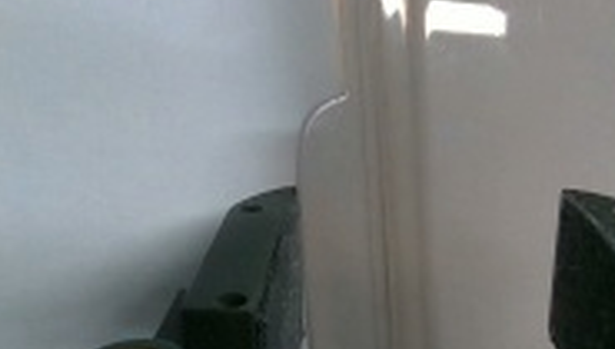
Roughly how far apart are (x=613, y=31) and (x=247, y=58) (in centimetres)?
7.5

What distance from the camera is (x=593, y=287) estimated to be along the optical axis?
0.084 meters

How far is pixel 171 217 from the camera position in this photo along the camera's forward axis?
91 mm

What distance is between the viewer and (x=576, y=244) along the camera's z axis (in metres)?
0.089

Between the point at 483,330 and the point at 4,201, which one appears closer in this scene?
the point at 4,201

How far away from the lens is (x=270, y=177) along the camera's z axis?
0.097 metres

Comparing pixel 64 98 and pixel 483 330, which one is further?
pixel 483 330

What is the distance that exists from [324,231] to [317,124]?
15 mm

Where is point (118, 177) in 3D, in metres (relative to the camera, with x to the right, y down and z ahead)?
(-0.022, 0.001, 0.089)

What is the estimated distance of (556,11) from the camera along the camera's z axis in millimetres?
124

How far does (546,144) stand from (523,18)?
2.2 centimetres

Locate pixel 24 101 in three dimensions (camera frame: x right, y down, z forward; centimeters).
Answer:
(-3.1, -0.8, 8.4)

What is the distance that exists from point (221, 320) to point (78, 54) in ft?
0.121

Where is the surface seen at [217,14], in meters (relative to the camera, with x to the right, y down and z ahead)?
(-0.011, -0.020, 0.094)

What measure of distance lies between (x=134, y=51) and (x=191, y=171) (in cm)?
1.6

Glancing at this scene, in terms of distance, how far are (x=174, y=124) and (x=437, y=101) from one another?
4.0 cm

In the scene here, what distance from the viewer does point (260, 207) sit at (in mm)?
91

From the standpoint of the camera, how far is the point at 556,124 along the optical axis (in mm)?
124

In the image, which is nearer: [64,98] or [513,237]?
[64,98]

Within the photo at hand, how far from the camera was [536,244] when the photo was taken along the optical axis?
12.1cm

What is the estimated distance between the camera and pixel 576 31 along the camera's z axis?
12.7 centimetres
